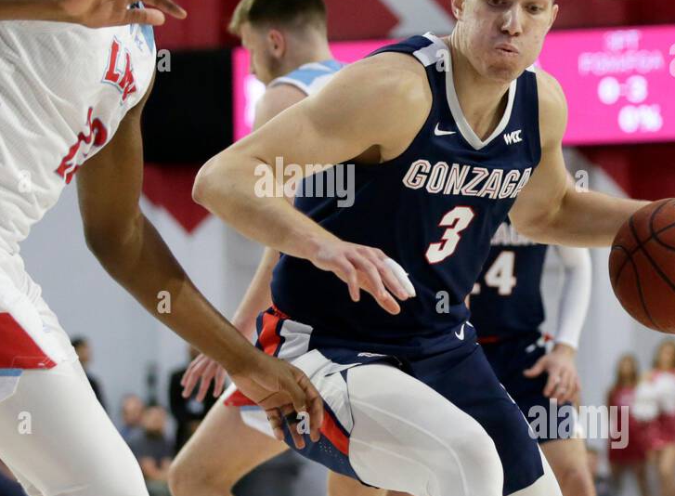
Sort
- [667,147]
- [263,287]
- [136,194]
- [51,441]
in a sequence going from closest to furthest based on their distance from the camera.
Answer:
[51,441], [136,194], [263,287], [667,147]

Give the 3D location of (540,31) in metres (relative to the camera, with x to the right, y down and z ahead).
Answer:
(0.46, -0.49, 3.17)

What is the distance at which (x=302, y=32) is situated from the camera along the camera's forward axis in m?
4.52

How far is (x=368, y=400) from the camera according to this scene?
3.00 metres

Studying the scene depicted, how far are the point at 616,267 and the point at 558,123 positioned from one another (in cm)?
38

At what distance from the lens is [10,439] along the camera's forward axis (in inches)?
104

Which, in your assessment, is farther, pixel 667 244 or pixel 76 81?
pixel 667 244

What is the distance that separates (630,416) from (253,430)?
7659 millimetres

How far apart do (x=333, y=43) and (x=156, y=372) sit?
123 inches

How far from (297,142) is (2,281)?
0.70 meters

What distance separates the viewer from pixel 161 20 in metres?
2.35

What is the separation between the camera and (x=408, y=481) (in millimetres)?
3009

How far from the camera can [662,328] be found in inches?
134

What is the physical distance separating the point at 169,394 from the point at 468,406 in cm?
790

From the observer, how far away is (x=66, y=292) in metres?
11.7

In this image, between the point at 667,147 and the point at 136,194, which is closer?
the point at 136,194

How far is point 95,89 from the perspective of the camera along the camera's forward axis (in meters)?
2.83

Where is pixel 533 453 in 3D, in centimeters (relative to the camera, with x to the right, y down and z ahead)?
(44, 46, 315)

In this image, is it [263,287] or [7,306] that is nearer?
[7,306]

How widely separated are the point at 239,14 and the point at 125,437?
20.6 feet

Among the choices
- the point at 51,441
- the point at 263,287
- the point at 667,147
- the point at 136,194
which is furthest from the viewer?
the point at 667,147

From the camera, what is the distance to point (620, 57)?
10375 millimetres

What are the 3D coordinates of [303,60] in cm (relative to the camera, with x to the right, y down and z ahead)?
(-11, -61, 454)
